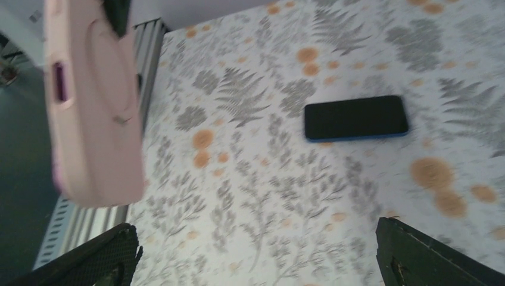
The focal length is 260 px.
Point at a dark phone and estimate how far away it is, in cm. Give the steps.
Pixel: (363, 118)
Opposite edges: (305, 124), (405, 114)
Size in pixels = √((405 − 305)² + (124 − 114)²) = 100 px
True size ≈ 14.2 cm
Depth = focal length × true size / size in pixels = 260 × 14.2 / 100 = 36.9 cm
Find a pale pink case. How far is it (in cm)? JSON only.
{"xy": [92, 89], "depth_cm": 11.9}
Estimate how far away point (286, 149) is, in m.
0.394
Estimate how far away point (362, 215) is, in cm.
32.0
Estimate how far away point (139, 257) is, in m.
0.368
